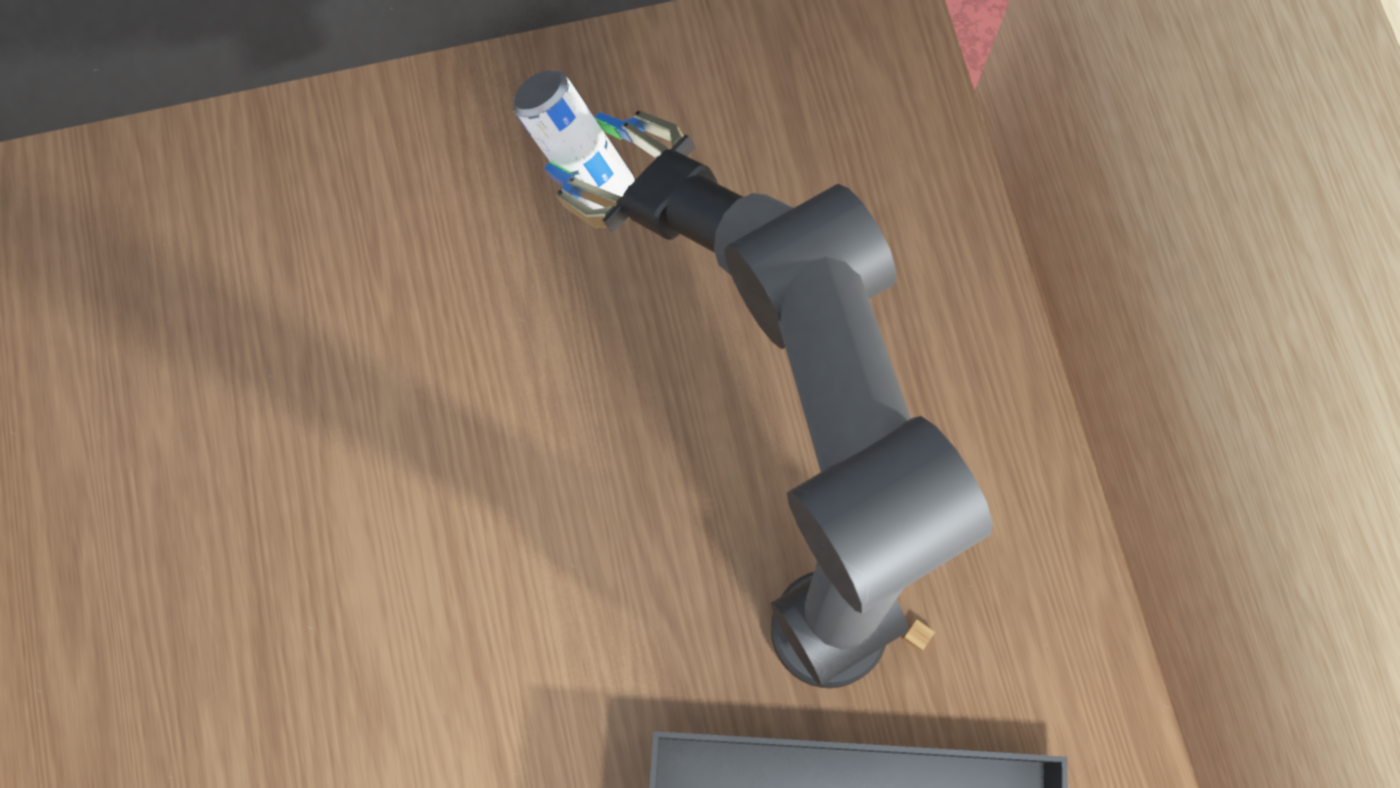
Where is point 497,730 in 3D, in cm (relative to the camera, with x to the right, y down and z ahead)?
(-19.7, 32.8, 132.7)

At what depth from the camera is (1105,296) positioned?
1.668m

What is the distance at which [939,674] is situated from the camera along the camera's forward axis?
134.0cm

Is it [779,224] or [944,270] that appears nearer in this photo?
[779,224]

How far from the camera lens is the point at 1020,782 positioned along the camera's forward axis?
131.0cm

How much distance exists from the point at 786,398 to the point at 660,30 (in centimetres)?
45.1

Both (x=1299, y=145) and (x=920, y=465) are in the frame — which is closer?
(x=920, y=465)

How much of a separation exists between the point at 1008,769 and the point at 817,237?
0.632 metres

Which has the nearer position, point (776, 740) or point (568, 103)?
point (568, 103)

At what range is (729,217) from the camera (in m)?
1.007

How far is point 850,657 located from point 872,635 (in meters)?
0.028

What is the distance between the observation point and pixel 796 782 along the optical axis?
1310 millimetres

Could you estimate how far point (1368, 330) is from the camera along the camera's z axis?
1.113m

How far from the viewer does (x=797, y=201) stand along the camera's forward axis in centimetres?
147.6

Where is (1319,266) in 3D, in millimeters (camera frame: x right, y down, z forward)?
(530, -109, 1165)

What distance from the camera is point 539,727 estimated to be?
1328mm

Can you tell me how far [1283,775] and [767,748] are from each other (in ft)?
1.931
